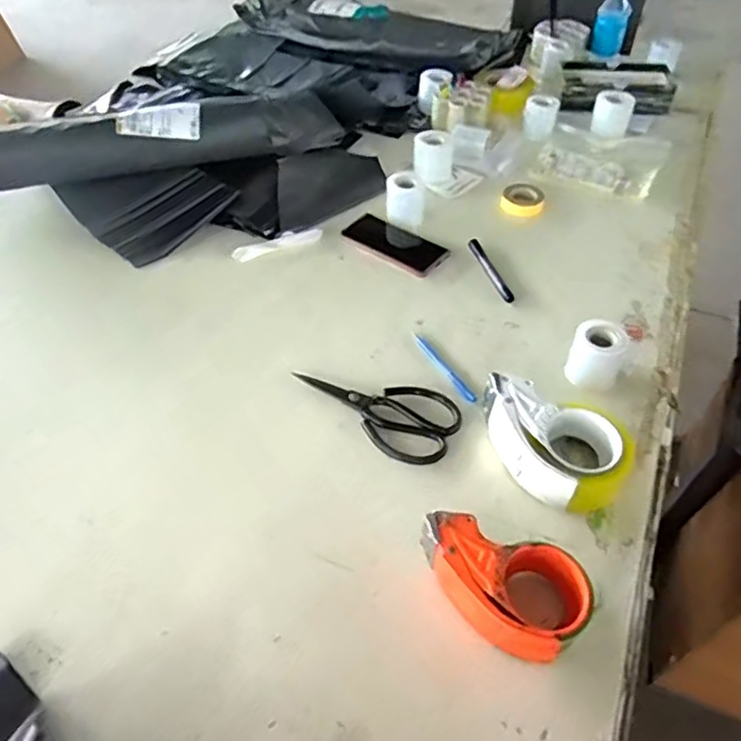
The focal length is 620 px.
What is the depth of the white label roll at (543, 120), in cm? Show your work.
Opposite edges: (541, 94), (541, 140)
Physical size ≈ 8.6 cm
Size in pixels = 140 − 94 = 46 px
Distance = focal length × physical size / size in pixels = 620 × 8.6 / 46 = 115.9 cm
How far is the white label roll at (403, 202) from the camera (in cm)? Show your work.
Opposite edges: (405, 171), (405, 230)
Physical size ≈ 9.4 cm
Size in pixels = 230 − 171 = 59 px
Distance = focal length × physical size / size in pixels = 620 × 9.4 / 59 = 98.8 cm
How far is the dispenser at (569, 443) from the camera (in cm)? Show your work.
Opposite edges: (484, 406), (632, 470)
Physical size ≈ 17.7 cm
Size in pixels = √((632 − 484)² + (470 − 406)²) = 161 px
Distance = focal length × physical size / size in pixels = 620 × 17.7 / 161 = 68.2 cm
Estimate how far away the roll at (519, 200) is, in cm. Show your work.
Opposite edges: (499, 201), (544, 201)
Physical size ≈ 7.4 cm
Size in pixels = 544 − 499 = 45 px
Distance = focal length × physical size / size in pixels = 620 × 7.4 / 45 = 102.0 cm
